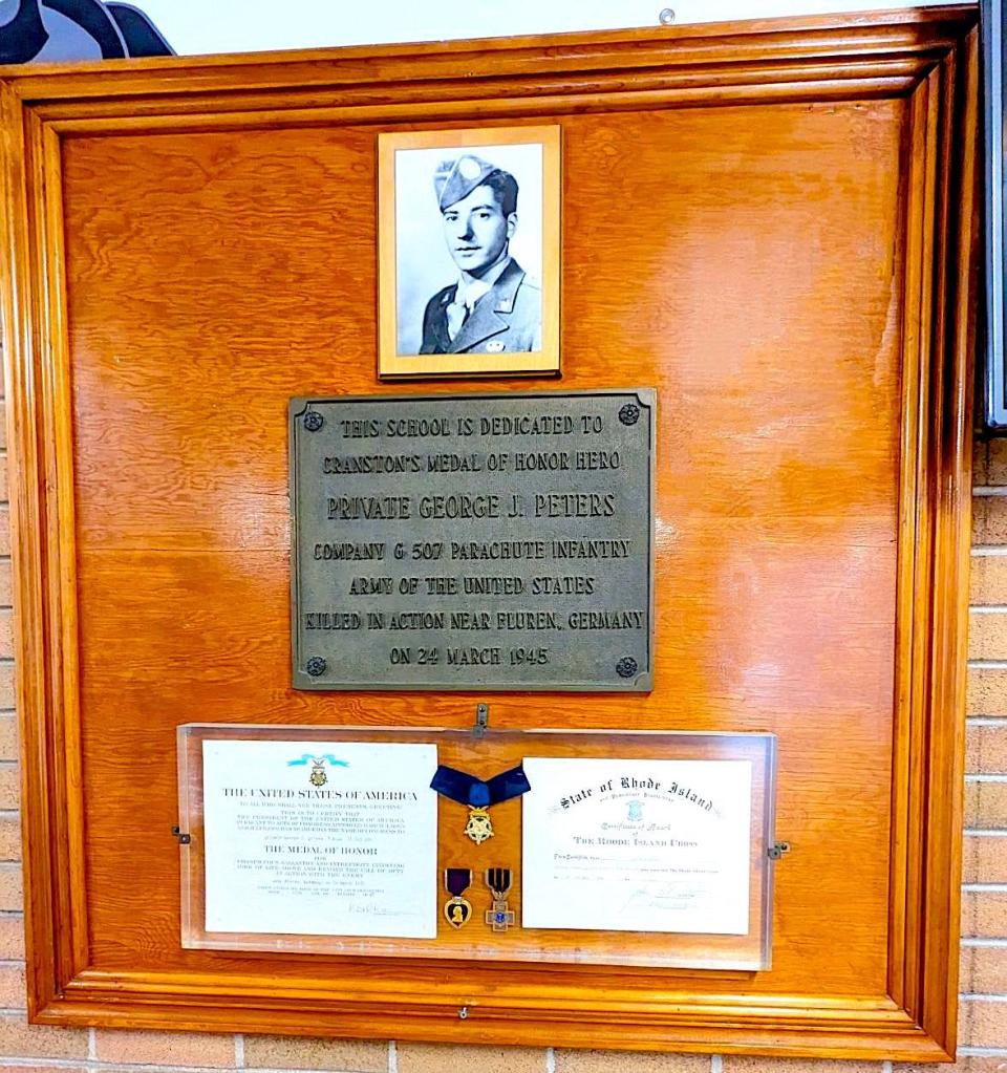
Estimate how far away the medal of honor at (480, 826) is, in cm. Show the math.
Edges: (478, 808), (478, 845)
Physical size ≈ 6.6 cm
Size in pixels = 845 − 808 = 37 px
Focal length ≈ 700 px
Depth = focal length × physical size / size in pixels = 700 × 6.6 / 37 = 124.9 cm
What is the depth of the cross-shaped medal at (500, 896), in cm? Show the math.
Edges: (500, 867), (499, 932)
Physical size ≈ 11.4 cm
Size in pixels = √((500 − 499)² + (932 − 867)²) = 65 px
Depth = focal length × physical size / size in pixels = 700 × 11.4 / 65 = 122.8 cm
